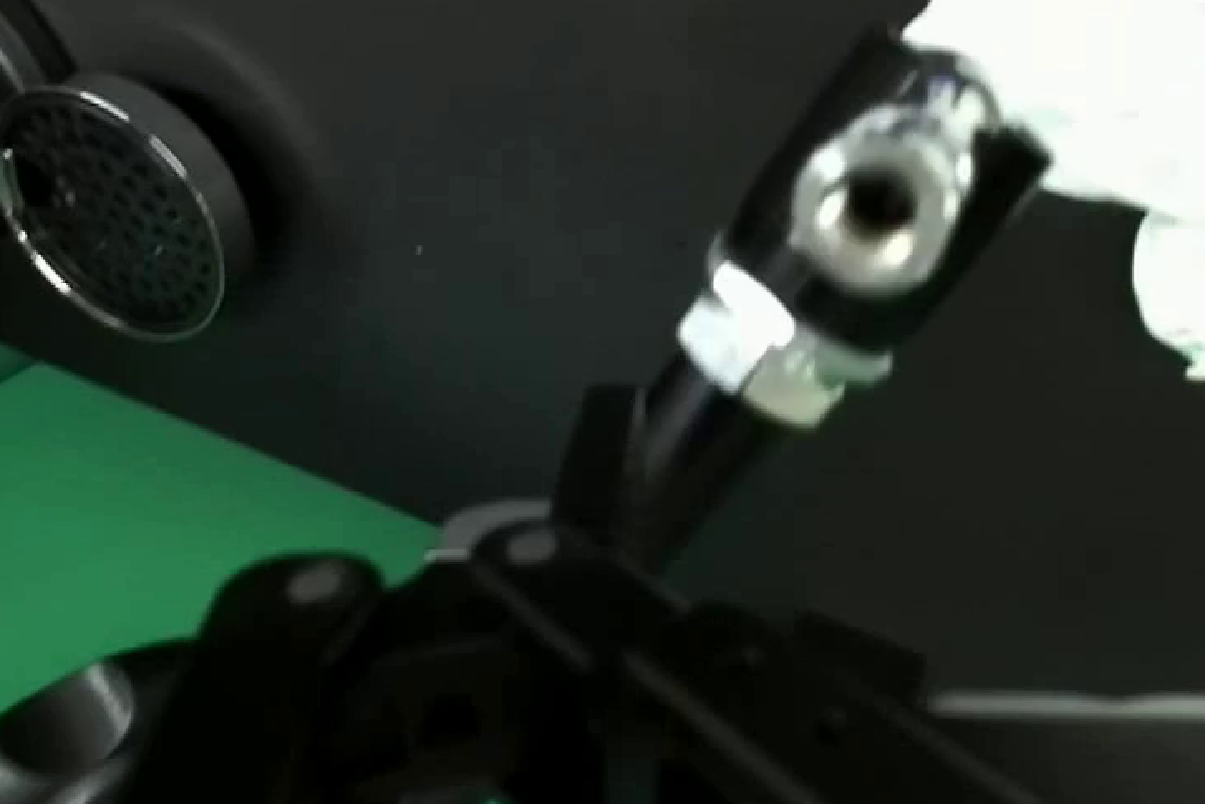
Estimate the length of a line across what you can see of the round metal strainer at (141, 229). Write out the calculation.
Physical size: about 8.6 cm
Endpoints: (37, 90), (210, 320)
Size in the image = sqrt((210 - 37)^2 + (320 - 90)^2) = 288 px
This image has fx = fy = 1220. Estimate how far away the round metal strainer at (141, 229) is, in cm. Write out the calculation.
Distance from the camera = focal length * physical size / size in the image = 1220 * 8.6 / 288 = 36.4 cm
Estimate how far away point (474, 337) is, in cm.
41.0
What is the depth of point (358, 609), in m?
0.105
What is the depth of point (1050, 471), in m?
0.360
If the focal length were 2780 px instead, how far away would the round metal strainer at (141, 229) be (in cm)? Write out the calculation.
Distance from the camera = focal length * physical size / size in the image = 2780 * 8.6 / 288 = 83.0 cm
